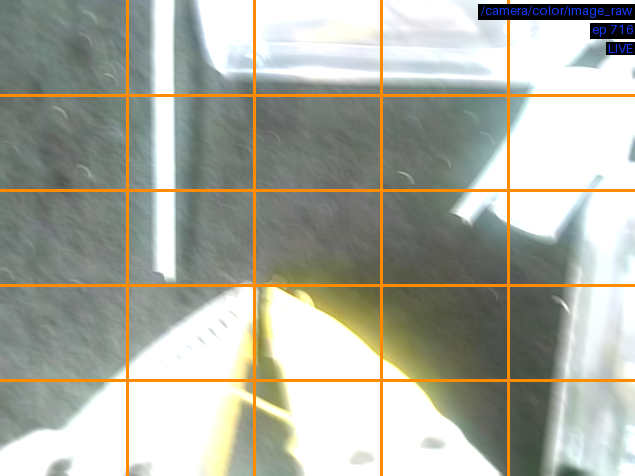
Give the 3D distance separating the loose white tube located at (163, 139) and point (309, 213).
About 2.1 inches
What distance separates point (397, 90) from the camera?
About 5.5 inches
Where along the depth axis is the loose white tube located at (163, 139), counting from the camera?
About 5.7 inches
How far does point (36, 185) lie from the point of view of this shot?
About 5.8 inches
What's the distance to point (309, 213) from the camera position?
About 5.5 inches
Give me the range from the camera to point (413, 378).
About 5.4 inches
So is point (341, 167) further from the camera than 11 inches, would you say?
Nope
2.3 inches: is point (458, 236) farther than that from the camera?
Yep
